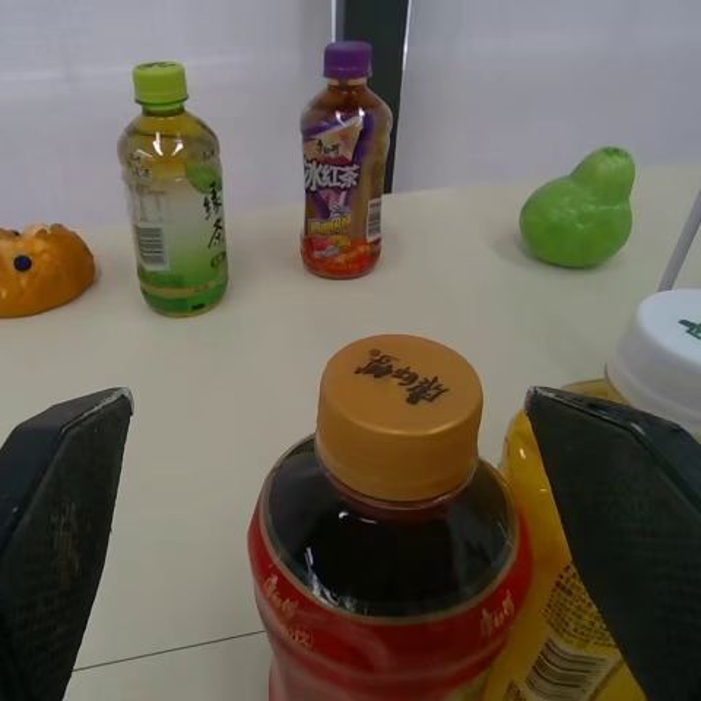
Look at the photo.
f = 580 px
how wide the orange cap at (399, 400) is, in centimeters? 2.8 cm
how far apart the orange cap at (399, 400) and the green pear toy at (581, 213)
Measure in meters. 0.385 m
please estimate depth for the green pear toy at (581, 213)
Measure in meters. 0.413 m
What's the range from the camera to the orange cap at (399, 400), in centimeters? 10.0 cm
